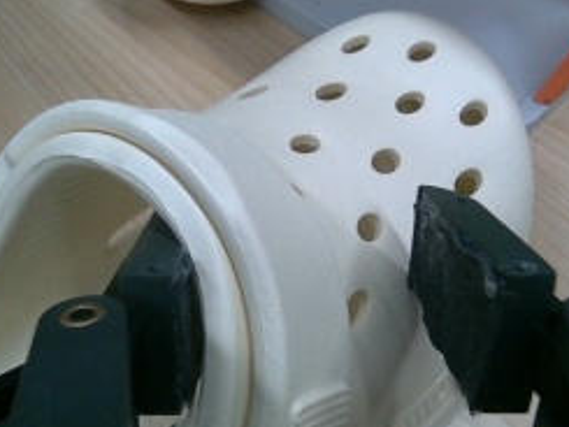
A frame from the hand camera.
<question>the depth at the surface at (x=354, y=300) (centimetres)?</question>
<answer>about 9 cm</answer>
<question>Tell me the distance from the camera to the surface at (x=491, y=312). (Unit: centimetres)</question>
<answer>about 7 cm</answer>
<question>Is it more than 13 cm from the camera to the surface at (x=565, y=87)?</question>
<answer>yes</answer>
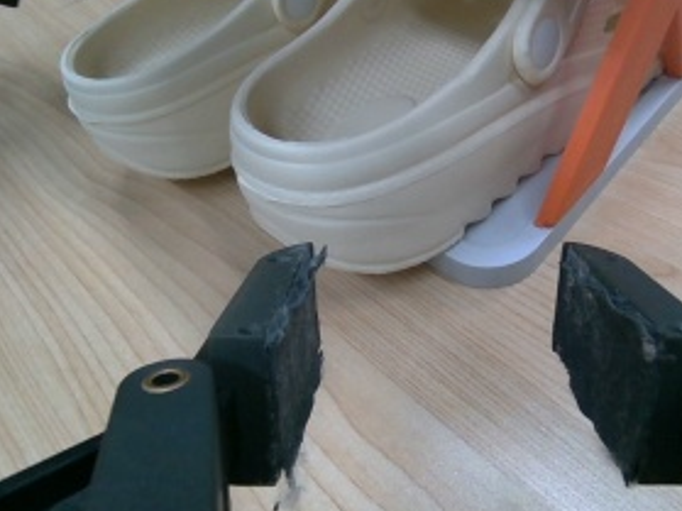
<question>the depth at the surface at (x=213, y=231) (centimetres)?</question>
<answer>about 24 cm</answer>
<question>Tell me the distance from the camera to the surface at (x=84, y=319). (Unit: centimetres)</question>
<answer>about 23 cm</answer>
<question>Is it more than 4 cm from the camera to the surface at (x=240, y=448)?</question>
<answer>yes</answer>
